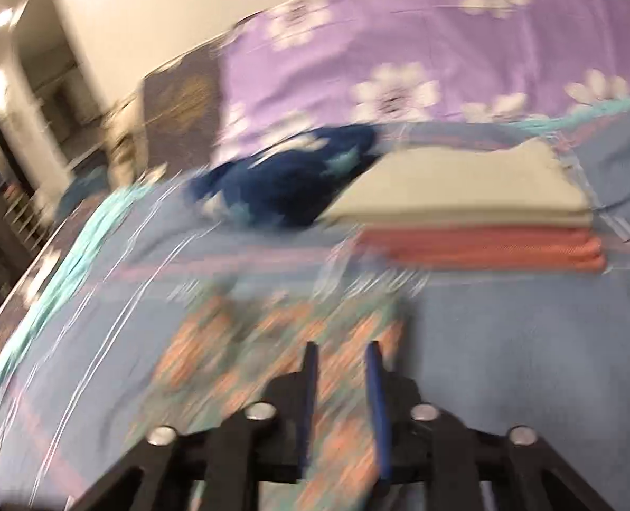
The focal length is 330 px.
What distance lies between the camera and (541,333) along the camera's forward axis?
0.159 m

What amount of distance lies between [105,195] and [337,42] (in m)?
0.870

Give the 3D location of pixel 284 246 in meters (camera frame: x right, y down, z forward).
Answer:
(-0.033, -0.010, 0.350)

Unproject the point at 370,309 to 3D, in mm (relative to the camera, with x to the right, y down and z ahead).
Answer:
(38, 37, 220)

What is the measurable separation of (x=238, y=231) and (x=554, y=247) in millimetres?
365

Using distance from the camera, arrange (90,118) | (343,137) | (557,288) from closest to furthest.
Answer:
(557,288)
(343,137)
(90,118)

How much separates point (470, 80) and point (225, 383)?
82.0 cm

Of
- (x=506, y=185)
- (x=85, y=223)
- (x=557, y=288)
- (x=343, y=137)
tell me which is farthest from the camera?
(x=85, y=223)

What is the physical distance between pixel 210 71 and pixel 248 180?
92.5 cm

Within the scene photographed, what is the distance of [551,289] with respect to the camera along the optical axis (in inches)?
7.02

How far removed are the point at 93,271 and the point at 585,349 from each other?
2.816 ft

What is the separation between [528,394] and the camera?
0.136 meters

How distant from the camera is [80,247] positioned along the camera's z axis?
0.726 meters

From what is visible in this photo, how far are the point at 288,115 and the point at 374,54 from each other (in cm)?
30.9

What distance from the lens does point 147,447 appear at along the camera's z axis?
0.060 meters

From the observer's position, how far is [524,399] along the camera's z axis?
0.135 meters

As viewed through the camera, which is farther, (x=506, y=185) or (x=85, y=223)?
(x=85, y=223)

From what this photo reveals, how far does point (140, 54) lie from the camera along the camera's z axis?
1185 mm

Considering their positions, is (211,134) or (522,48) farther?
(211,134)

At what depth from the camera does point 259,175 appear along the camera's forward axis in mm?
371

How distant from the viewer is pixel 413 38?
27.19 inches

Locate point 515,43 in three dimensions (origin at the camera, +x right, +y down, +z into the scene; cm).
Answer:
(49.0, -54.7, 57.0)

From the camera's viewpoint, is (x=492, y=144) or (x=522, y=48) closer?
(x=492, y=144)
